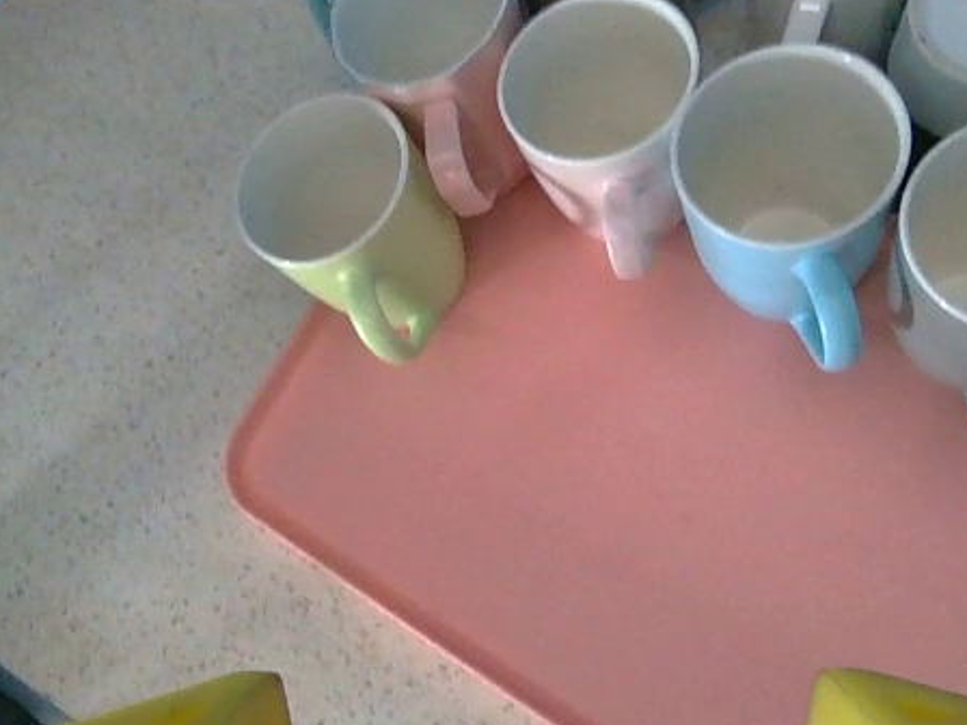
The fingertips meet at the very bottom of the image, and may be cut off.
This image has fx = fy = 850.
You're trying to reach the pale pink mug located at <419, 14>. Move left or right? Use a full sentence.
To grasp the pale pink mug located at <419, 14>, the jaws have to slide left.
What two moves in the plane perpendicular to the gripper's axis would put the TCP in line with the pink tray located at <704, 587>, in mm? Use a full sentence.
To line the gripper up with the pink tray located at <704, 587> in its own frame, it should move 71mm to the right and 161mm down.
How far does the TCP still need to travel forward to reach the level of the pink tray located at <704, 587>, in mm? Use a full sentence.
Along where the gripper points, the separation between its tips and the pink tray located at <704, 587> is 222mm.
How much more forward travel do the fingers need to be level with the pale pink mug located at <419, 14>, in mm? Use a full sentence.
The forward distance from the fingertips along the approach axis to the pale pink mug located at <419, 14> is 338mm.
